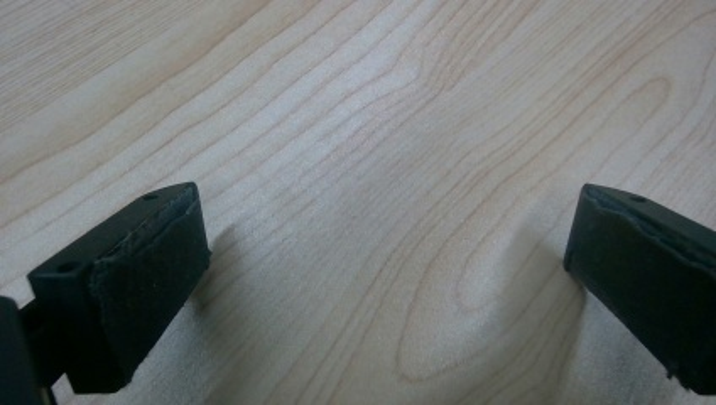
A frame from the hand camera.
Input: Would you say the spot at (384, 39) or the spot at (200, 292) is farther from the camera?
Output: Comparing the spot at (384, 39) with the spot at (200, 292), the object at greater depth is the spot at (384, 39).
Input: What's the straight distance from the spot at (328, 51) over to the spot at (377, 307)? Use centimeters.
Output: The segment joining the spot at (328, 51) and the spot at (377, 307) has a length of 8.6 centimetres.
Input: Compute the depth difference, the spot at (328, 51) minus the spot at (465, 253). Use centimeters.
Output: The difference in camera distance, the spot at (328, 51) minus the spot at (465, 253), is 2.6 centimetres.
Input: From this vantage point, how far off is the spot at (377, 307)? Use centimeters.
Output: Measured from the camera, the spot at (377, 307) is 9.3 centimetres away.
